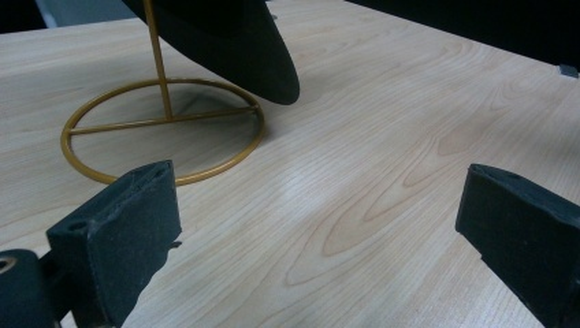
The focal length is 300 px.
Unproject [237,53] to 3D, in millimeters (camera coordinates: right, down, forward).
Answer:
(-32, -69, 185)

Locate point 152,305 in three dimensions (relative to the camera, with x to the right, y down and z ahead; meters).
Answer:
(-0.063, 0.066, 0.137)

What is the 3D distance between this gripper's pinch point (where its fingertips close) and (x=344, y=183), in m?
0.10

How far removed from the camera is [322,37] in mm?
456

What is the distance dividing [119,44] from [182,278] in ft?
1.16

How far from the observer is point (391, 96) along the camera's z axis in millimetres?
322

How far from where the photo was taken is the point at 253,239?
0.553ft

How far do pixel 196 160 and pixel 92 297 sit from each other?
16.2 cm

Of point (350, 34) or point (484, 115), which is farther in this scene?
point (350, 34)

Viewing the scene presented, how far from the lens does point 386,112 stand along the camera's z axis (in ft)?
0.96

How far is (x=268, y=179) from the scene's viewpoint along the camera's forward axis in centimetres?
20.7

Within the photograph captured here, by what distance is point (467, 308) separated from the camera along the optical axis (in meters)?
0.15

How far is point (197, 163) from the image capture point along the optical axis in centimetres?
21.4

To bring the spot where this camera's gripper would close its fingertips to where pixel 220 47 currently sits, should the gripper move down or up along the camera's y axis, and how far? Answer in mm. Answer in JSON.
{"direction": "up", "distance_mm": 81}

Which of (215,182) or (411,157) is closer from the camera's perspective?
(215,182)

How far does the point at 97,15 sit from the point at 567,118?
5.786ft

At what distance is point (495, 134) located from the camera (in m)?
0.28

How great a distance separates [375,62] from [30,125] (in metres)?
0.38

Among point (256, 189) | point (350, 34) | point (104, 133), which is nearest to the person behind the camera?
point (256, 189)

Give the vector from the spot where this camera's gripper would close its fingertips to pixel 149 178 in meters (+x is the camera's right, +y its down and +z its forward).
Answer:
(-0.048, -0.003, -0.034)

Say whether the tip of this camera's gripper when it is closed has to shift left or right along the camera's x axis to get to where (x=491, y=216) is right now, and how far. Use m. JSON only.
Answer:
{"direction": "right", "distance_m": 0.043}

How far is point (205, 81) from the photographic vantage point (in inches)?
12.04

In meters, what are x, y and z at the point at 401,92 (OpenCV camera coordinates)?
(0.127, -0.080, 0.332)

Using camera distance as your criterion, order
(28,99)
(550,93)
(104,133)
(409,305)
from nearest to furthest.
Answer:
(409,305) < (104,133) < (28,99) < (550,93)

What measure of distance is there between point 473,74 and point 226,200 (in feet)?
1.25

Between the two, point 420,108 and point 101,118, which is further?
point 420,108

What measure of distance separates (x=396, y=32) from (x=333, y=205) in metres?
0.43
